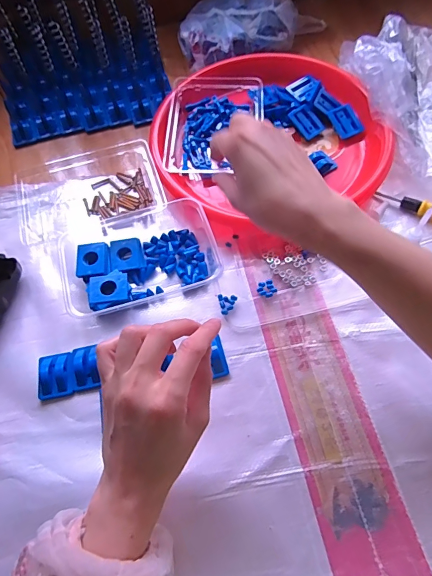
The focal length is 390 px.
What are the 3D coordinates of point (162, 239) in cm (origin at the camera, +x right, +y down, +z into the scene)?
(-6.3, -5.8, 46.6)

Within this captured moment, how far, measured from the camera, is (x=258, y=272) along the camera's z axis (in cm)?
44.8

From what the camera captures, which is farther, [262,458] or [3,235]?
[3,235]

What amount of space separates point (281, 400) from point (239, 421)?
45mm

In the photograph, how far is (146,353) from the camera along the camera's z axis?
0.28 meters

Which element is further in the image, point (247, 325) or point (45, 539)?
point (247, 325)

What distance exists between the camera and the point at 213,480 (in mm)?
343

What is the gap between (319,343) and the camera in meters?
0.41

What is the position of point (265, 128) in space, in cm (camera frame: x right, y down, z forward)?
(4.0, -12.9, 31.6)

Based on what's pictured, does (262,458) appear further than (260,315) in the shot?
No

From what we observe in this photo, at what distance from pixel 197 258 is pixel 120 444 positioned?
0.23 m

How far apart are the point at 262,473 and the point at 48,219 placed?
39.1cm

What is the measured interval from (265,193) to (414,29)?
451 mm

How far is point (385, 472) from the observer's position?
0.35 meters

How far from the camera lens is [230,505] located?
0.34 meters

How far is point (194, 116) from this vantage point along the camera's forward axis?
546 millimetres

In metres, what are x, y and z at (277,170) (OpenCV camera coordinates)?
(0.047, -0.089, 0.298)

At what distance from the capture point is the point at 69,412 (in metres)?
0.39

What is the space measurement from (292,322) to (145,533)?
23.3 centimetres

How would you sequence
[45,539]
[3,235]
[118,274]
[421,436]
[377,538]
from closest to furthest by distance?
[45,539]
[377,538]
[421,436]
[118,274]
[3,235]

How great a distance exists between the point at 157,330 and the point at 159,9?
644 millimetres

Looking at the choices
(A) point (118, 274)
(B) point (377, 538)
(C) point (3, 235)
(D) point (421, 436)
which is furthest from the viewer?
(C) point (3, 235)

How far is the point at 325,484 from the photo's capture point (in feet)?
1.13
